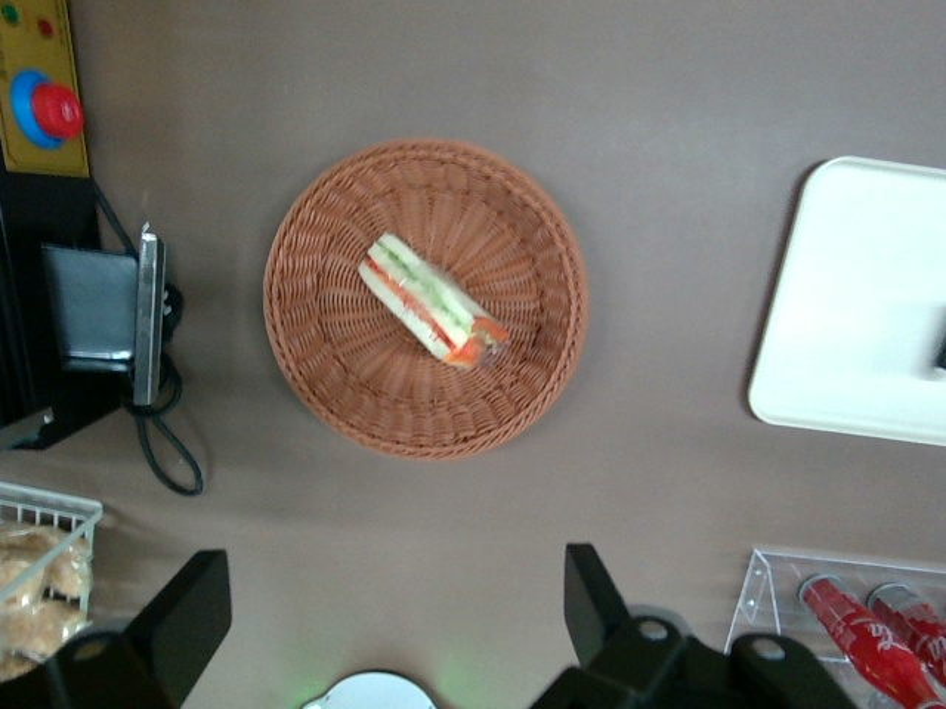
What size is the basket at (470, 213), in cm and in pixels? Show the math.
True size ≈ 28.8 cm
Edge pixels: (265, 299), (587, 299)
Size in pixels = 587 - 265 = 322 px
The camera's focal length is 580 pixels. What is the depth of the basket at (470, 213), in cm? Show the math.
Depth = focal length · true size / size in pixels = 580 · 28.8 / 322 = 51.9 cm
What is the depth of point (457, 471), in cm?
62.2
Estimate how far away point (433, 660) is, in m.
0.688
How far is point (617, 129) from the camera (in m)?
0.528
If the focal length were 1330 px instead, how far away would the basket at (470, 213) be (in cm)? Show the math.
Depth = focal length · true size / size in pixels = 1330 · 28.8 / 322 = 119.0 cm
